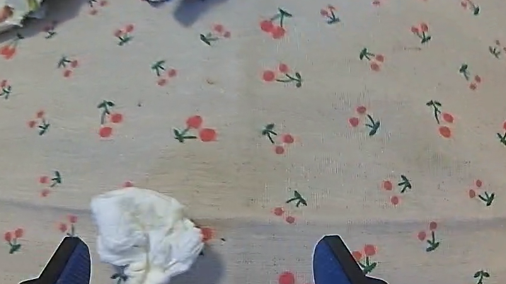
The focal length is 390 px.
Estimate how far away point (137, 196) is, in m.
0.138
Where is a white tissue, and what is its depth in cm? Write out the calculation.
Location: (149, 238)
Edges: (122, 189), (168, 280)
Apparent size = sqrt((168 - 122)^2 + (280 - 189)^2) = 102 px
Real size: about 3.7 cm
Distance from the camera = focal length * real size / apparent size = 390 * 3.7 / 102 = 14.1 cm
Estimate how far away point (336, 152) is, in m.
0.152
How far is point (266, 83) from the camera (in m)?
0.167
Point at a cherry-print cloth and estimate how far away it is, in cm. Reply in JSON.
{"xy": [433, 73], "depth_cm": 15.7}
